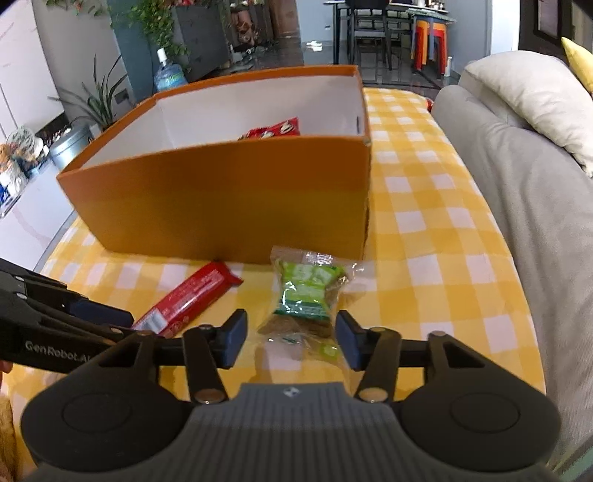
Are the camera and the checked tablecloth located at (437, 259) separated by more than 10cm?
Yes
Checking: how far is the grey sofa located at (526, 207) from point (132, 100)? Use centimetres.
263.0cm
In terms of depth, which comes first from the camera: the grey sofa located at (526, 207) or the box located at (230, 200)?
The box
